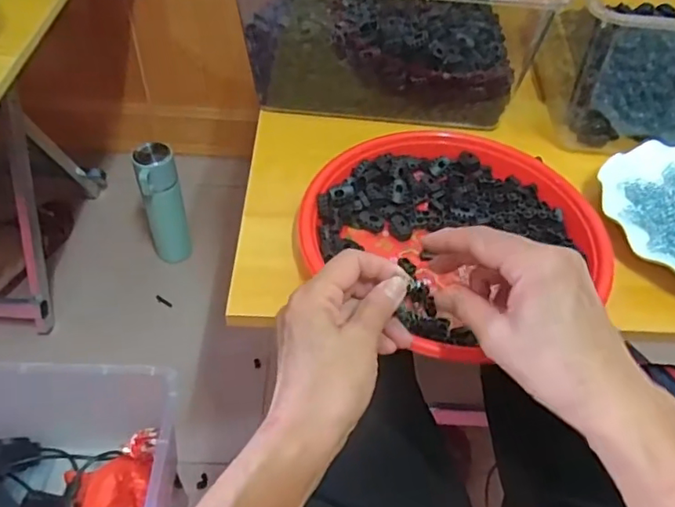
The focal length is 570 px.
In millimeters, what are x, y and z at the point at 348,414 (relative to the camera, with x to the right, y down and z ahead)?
(6, 83, 296)

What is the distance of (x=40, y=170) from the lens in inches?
41.62

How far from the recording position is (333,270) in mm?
342

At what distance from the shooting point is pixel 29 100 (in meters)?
1.096

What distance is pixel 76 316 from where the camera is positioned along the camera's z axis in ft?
3.380

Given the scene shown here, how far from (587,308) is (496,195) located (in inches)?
8.82

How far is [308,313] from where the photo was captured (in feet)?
1.058

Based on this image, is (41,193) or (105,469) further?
(41,193)

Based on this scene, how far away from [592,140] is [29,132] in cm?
89.9

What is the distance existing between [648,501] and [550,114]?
0.429 meters

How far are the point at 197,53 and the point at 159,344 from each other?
0.588 metres

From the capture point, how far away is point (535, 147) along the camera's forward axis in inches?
23.02

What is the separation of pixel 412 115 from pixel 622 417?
37.6cm

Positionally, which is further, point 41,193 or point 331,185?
point 41,193

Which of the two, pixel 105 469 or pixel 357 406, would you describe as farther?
pixel 105 469

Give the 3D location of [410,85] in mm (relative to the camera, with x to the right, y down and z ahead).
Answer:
(70, -160, 549)

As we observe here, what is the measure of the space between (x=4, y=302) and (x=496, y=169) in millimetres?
870

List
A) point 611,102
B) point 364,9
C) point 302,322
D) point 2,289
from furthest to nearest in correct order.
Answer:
1. point 2,289
2. point 364,9
3. point 611,102
4. point 302,322

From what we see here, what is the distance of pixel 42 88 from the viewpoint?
3.619ft

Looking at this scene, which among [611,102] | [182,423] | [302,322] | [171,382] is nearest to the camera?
[302,322]

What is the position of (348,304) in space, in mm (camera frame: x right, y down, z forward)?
(7, 33, 373)

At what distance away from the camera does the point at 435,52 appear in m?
0.522

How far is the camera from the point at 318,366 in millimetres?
306
